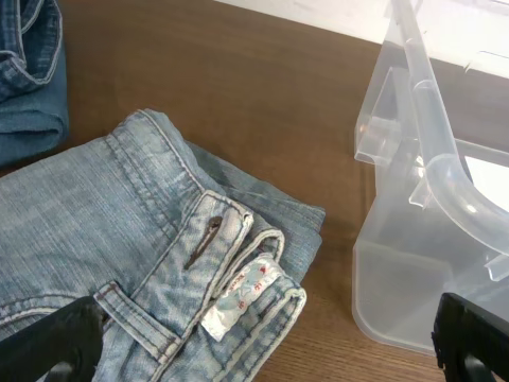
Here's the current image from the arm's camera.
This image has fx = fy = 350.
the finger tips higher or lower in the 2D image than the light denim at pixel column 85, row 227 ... lower
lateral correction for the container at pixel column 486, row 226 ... right
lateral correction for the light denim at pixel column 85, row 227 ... left
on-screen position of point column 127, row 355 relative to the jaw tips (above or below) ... below
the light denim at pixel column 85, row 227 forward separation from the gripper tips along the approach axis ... 0.09 meters
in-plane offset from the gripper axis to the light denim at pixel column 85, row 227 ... left: 0.10 meters, down: 0.03 meters
